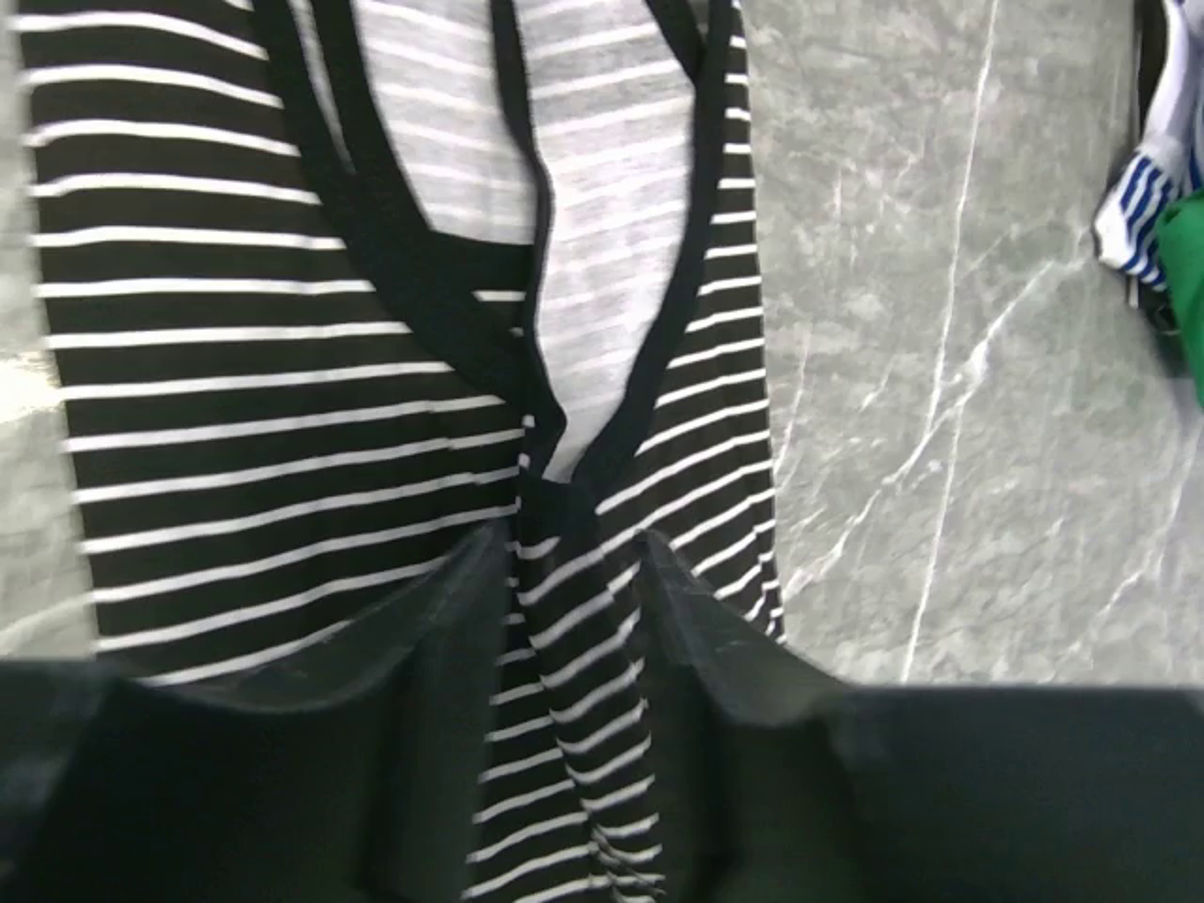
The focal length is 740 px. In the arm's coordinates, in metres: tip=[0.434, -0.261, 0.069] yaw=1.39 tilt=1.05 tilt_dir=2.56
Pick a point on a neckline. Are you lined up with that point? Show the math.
Neckline: at (420, 273)
Where the gripper would land, going straight down: (514, 536)
Error right in the picture ≈ -0.018 m
Error up in the picture ≈ 0.063 m
Picture right, in the arm's axes = (cos(yaw), sin(yaw)) = (cos(1.39), sin(1.39)) = (0.180, 0.984)
Picture up, in the arm's axes = (-sin(yaw), cos(yaw)) = (-0.984, 0.180)
Move = error right · picture right + error up · picture up = -0.018 · (0.180, 0.984) + 0.063 · (-0.984, 0.180) = (-0.065, -0.006) m
Goal = tip + move = (0.434, -0.261) + (-0.065, -0.006) = (0.369, -0.267) m
Distance to move = √((-0.065)² + (-0.006)²) = 0.065 m
Lined up (within 0.02 m)? 0.065 ≥ 0.02, so no
